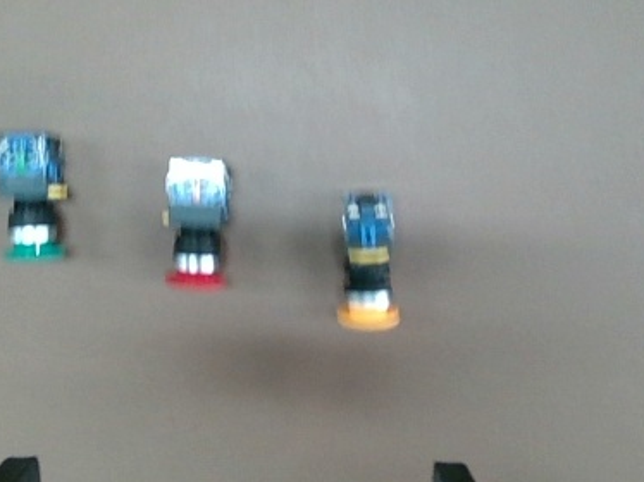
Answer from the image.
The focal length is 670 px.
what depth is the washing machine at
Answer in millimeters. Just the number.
no washing machine in view
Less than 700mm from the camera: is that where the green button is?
yes
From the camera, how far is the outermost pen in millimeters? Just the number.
outermost pen not visible
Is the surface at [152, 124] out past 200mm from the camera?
yes
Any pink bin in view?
no
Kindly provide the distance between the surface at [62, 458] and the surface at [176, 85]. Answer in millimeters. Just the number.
266
